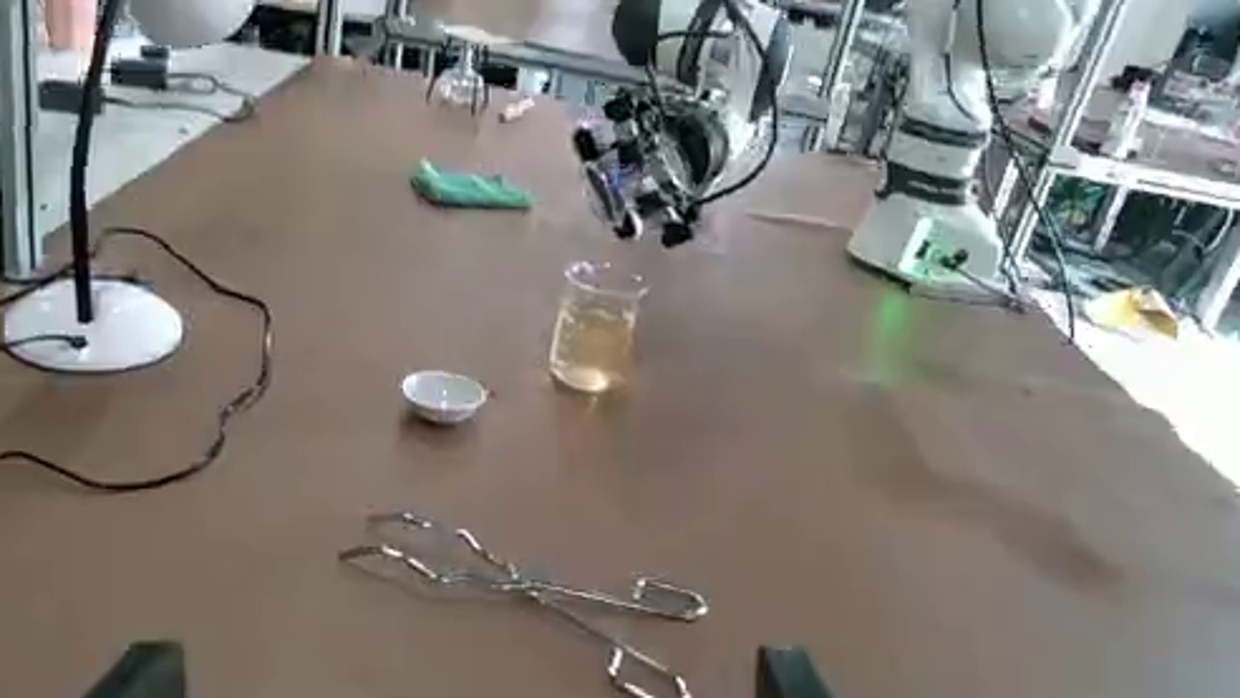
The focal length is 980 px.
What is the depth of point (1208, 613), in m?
0.734
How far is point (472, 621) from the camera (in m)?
0.589
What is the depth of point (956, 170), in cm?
128.6
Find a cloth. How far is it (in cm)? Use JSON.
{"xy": [465, 190], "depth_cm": 130.7}
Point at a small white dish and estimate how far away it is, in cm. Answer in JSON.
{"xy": [442, 396], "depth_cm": 78.8}
